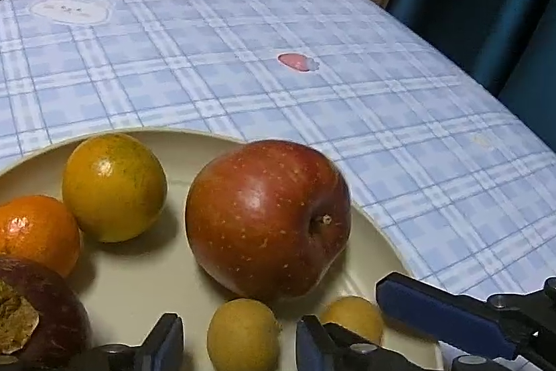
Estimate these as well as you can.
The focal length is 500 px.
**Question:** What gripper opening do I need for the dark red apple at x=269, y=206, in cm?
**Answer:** 6.1

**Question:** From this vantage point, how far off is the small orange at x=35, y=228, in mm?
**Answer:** 159

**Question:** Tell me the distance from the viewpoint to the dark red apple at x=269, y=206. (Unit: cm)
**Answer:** 16.2

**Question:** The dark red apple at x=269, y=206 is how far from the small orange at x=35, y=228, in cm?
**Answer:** 7.9

